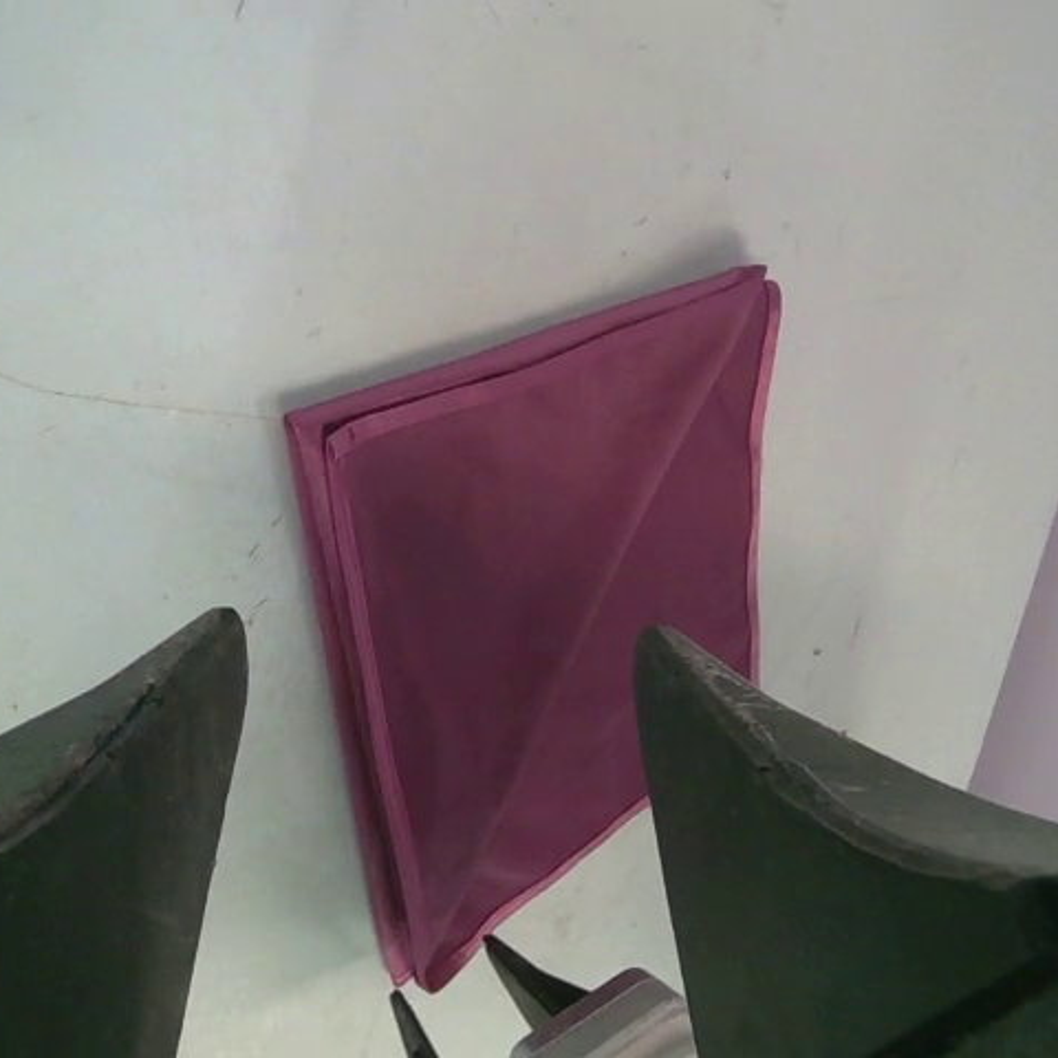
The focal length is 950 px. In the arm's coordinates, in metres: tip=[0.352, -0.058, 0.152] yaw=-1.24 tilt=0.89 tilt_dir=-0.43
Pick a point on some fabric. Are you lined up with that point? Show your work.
Fabric: at (530, 490)
Going straight down, the gripper lands at: (96, 488)
Gap right in the picture ≈ 0.161 m
Gap up in the picture ≈ -0.027 m
Picture right, in the arm's axes = (cos(yaw), sin(yaw)) = (cos(-1.24), sin(-1.24)) = (0.325, -0.946)
Picture up, in the arm's axes = (-sin(yaw), cos(yaw)) = (0.946, 0.325)
Move = gap right × picture right + gap up × picture up = 0.161 × (0.325, -0.946) + (-0.027) × (0.946, 0.325) = (0.027, -0.161) m
Goal = tip + move = (0.352, -0.058) + (0.027, -0.161) = (0.379, -0.219) m
Distance to move = √(0.027² + (-0.161)²) = 0.163 m
Lined up (within 0.02 m)? 0.163 ≥ 0.02, so no
